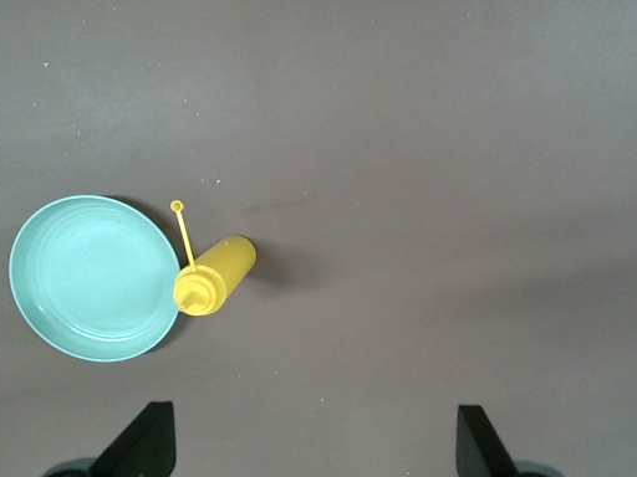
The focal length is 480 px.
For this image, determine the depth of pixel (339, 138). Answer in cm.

54 centimeters

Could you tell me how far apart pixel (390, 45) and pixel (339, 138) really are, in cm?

11 centimeters

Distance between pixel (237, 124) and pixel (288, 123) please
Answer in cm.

6 centimeters

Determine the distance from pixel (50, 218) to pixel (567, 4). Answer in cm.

62 centimeters

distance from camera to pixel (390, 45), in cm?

51 centimeters

